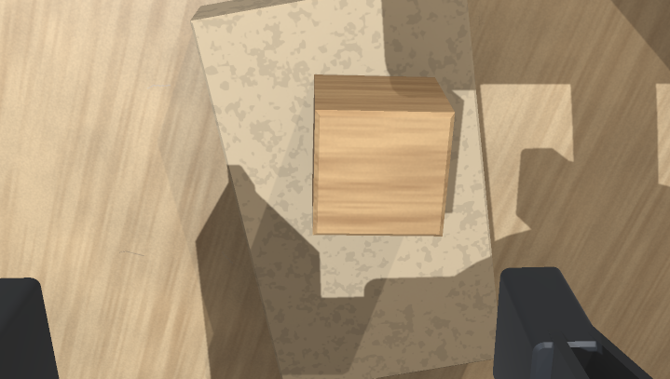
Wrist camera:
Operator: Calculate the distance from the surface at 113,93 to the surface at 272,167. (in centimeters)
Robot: 6.1
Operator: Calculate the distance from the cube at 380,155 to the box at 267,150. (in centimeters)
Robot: 4.9
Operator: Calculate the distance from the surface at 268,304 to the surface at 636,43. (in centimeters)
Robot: 15.0
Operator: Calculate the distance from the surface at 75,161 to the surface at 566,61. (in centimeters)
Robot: 16.9
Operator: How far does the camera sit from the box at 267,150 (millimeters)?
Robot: 229
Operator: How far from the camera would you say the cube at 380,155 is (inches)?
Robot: 7.6
